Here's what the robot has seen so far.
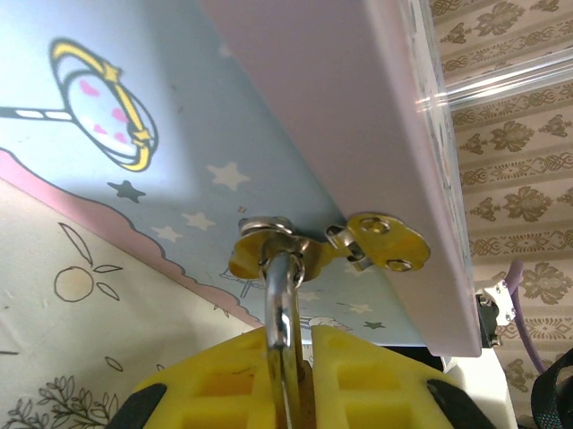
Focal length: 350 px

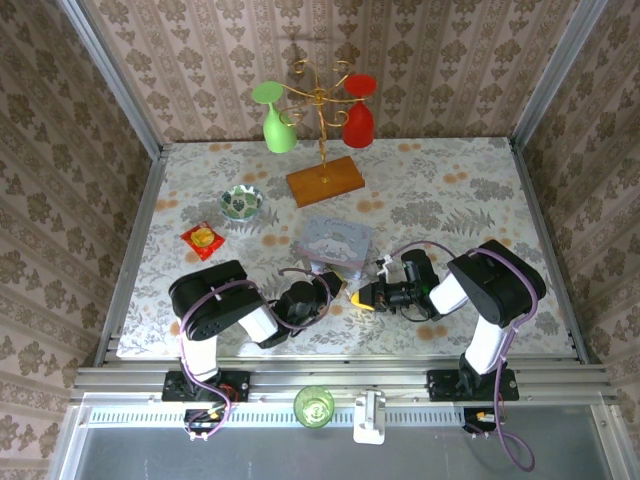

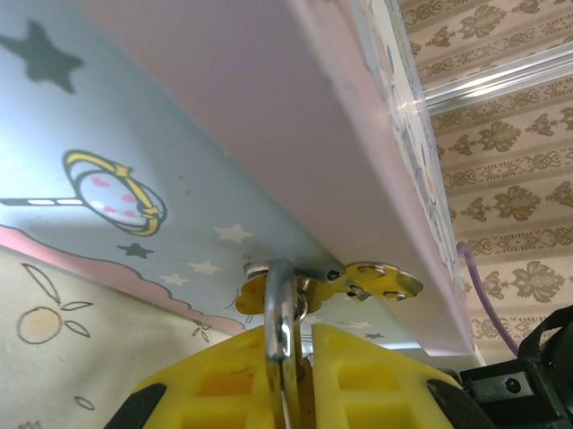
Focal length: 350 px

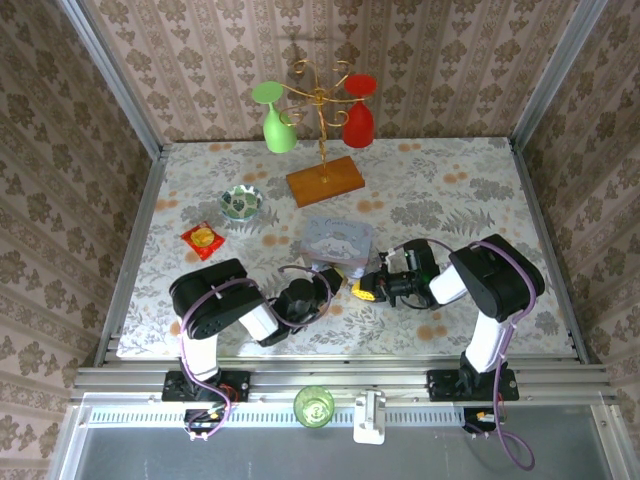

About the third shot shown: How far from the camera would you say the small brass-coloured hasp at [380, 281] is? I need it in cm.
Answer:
approximately 8 centimeters
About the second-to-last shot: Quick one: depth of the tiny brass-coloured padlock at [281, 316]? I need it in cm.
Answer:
approximately 7 centimeters
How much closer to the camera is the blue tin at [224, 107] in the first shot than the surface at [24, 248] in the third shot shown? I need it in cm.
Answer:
3 centimeters
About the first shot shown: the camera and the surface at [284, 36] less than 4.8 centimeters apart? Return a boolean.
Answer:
true
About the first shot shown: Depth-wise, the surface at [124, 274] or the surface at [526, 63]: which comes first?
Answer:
the surface at [124, 274]
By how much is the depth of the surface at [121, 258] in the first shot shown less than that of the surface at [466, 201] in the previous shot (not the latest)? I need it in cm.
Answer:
58 centimeters
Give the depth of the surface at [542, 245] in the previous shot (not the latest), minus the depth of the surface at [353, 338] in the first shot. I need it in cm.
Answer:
50 centimeters
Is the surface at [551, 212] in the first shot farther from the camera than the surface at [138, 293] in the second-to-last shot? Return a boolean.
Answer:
true
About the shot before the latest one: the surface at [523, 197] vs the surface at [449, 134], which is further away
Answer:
the surface at [449, 134]
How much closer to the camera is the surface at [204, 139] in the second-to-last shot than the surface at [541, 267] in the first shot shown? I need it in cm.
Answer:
52 centimeters
